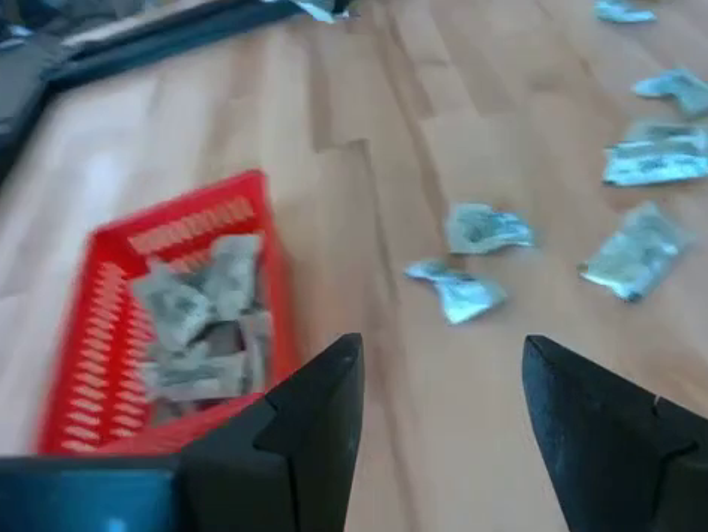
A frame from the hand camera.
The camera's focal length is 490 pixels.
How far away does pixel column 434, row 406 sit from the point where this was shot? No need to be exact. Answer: Pixel column 434, row 406 sits about 23 centimetres away.
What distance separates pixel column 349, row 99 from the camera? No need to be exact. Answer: Roughly 42 centimetres from the viewpoint.
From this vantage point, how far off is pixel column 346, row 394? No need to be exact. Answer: About 8 centimetres.
